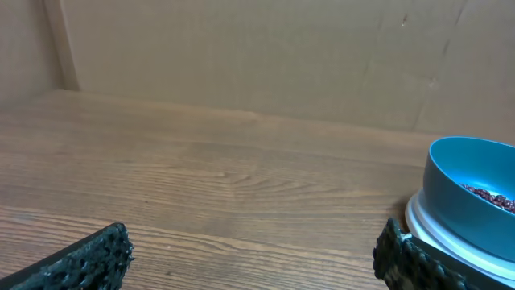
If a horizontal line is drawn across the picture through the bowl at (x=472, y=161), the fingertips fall below it.
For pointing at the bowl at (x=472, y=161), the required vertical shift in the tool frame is down.
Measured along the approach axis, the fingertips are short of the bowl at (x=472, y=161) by 23.8 cm.
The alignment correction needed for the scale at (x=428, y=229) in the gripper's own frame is 19.6 cm right and 14.5 cm down.
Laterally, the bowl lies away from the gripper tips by 29.3 cm right.
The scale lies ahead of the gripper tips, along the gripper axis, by 15.5 cm.
